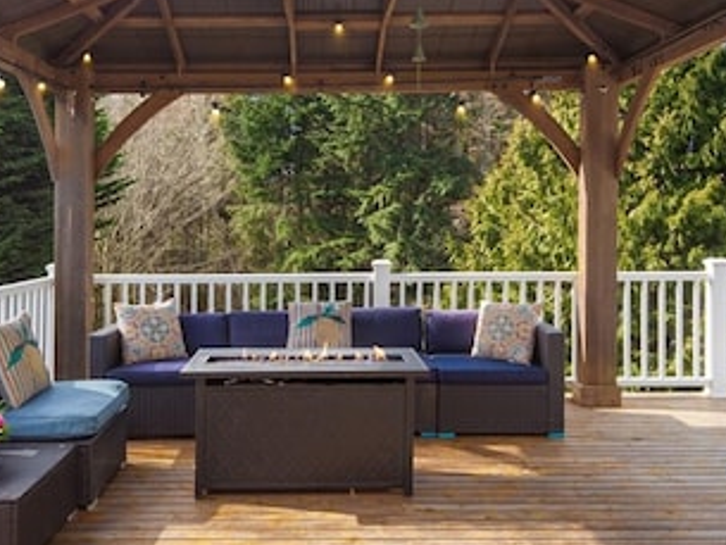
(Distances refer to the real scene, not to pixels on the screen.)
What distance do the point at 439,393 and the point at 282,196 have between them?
447 inches

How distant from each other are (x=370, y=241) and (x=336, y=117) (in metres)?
2.58

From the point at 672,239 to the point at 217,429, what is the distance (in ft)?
33.6

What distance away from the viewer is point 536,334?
6328 mm

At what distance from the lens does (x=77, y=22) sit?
20.5ft

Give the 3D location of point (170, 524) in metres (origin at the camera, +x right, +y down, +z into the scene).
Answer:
(-0.97, 1.27, 4.30)

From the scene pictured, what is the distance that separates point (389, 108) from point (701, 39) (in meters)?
11.2

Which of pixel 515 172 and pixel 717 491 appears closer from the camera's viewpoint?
pixel 717 491

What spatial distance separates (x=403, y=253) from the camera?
16.4 meters

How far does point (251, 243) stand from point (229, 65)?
992cm

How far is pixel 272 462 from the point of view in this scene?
4799mm

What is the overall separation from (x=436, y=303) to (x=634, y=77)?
2.67 m

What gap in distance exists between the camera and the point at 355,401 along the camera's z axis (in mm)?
4804

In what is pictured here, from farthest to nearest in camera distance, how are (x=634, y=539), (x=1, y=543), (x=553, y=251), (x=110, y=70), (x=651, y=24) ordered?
(x=553, y=251) > (x=110, y=70) > (x=651, y=24) > (x=634, y=539) > (x=1, y=543)

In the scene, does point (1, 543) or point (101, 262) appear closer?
point (1, 543)

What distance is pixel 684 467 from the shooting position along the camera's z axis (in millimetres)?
5418

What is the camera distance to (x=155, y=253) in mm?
16026

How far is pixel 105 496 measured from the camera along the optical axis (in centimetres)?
474

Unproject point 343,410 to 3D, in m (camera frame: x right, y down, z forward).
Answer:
(-0.11, 0.77, 4.81)

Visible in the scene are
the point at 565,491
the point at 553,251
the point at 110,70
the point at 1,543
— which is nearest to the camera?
the point at 1,543

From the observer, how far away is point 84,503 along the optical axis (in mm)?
4424

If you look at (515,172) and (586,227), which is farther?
(515,172)

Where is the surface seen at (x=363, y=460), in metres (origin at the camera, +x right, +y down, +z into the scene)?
(0.00, 1.06, 4.83)
